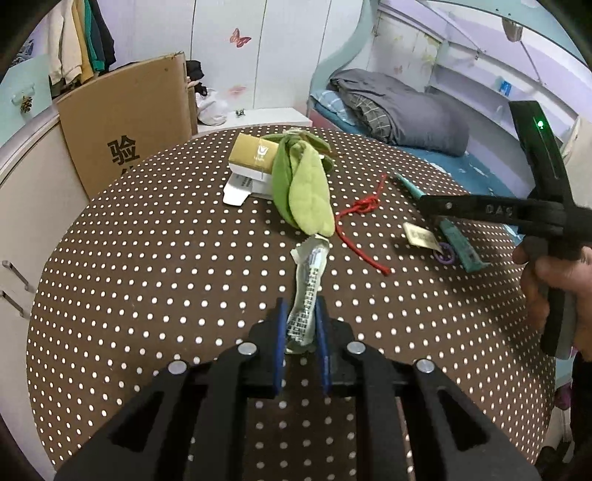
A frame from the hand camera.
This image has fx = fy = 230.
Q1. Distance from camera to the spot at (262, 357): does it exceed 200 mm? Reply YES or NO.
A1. NO

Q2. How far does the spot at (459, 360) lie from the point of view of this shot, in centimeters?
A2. 11.7 cm

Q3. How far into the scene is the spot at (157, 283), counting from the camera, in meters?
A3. 0.132 m

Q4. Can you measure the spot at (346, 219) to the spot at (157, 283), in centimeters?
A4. 15.6 cm

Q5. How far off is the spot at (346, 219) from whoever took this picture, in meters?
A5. 0.191 m

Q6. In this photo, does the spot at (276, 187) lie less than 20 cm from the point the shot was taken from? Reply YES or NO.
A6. YES

